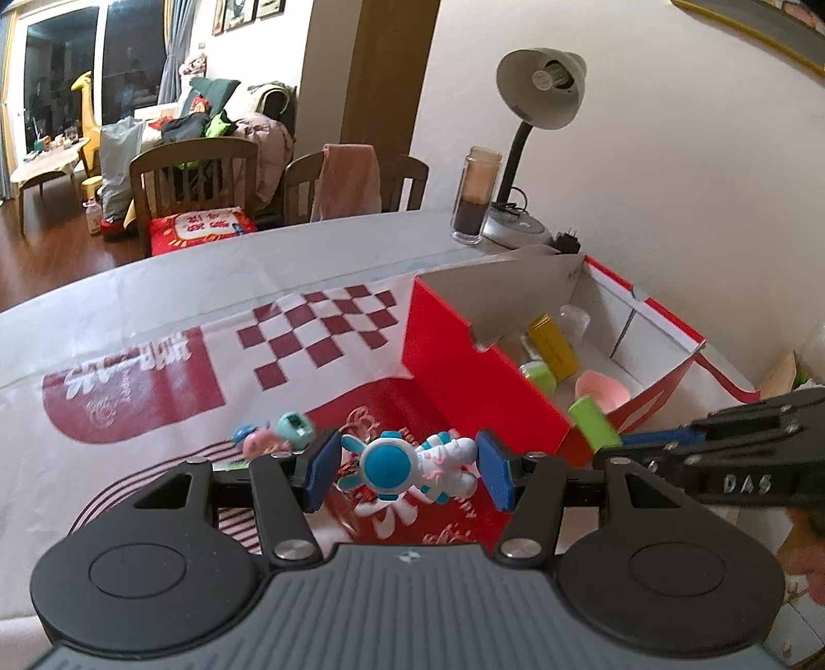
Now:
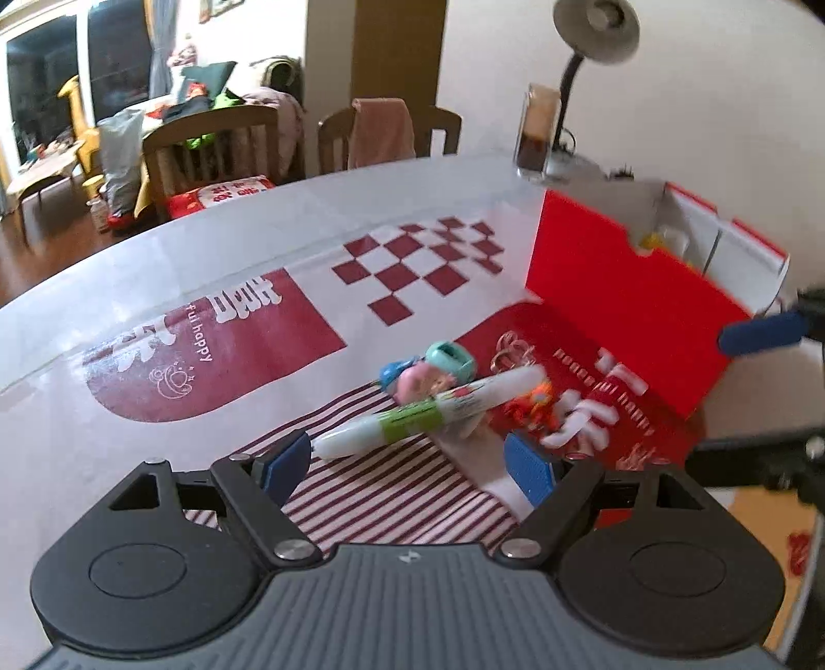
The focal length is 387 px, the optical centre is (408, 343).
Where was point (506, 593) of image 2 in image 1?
on the gripper
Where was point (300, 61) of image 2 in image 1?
[296, 89]
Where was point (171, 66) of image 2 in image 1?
[182, 74]
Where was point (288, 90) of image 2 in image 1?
[280, 118]
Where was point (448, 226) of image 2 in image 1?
[353, 295]
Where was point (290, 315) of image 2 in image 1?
[193, 371]
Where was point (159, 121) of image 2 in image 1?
[157, 133]
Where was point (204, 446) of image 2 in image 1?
[115, 469]
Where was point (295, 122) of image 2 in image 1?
[283, 151]
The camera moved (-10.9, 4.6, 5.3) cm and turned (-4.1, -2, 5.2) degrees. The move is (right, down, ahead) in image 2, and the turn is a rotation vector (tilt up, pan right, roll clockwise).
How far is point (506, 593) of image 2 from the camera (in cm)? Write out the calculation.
Same point in image 1: it moves with the camera, so can't triangulate
Depth ≈ 4.9 cm
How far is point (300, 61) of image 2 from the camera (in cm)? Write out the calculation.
Same point in image 1: (296, 89)
Lens distortion: too large to triangulate
Depth ≈ 157.0 cm
